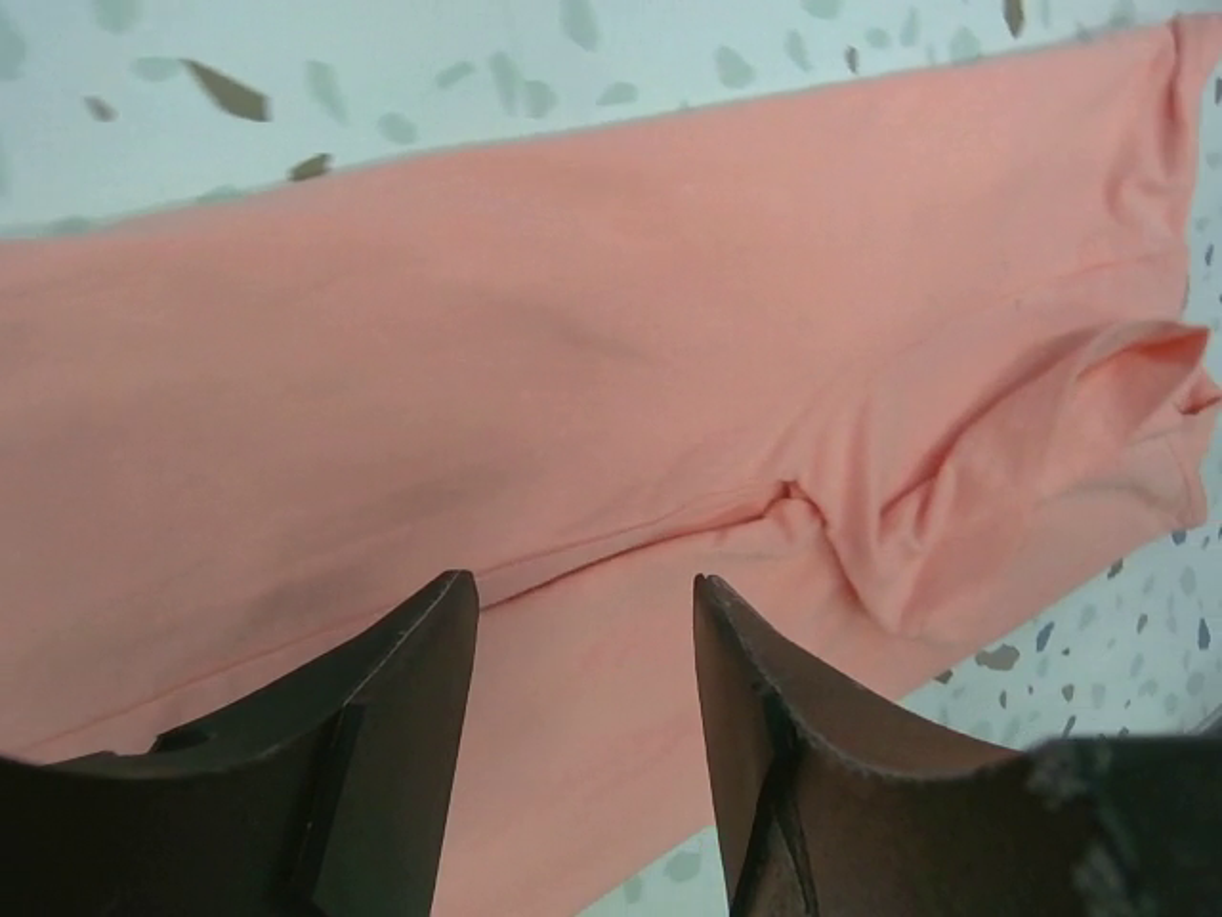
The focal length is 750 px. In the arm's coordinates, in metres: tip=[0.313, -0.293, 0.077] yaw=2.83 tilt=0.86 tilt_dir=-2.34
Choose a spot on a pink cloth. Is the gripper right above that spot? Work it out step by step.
Pink cloth: at (842, 352)
Where the gripper would land: (483, 532)
Error right in the picture ≈ 0.132 m
Error up in the picture ≈ 0.053 m
Picture right, in the arm's axes = (cos(yaw), sin(yaw)) = (cos(2.83), sin(2.83)) = (-0.952, 0.307)
Picture up, in the arm's axes = (-sin(yaw), cos(yaw)) = (-0.307, -0.952)
Move = error right * picture right + error up * picture up = 0.132 * (-0.952, 0.307) + 0.053 * (-0.307, -0.952) = (-0.142, -0.010) m
Target = tip + move = (0.313, -0.293) + (-0.142, -0.010) = (0.171, -0.303) m
Length of the move = sqrt((-0.142)^2 + (-0.010)^2) = 0.142 m
Lined up (within 0.02 m)? 0.142 >= 0.02, so no
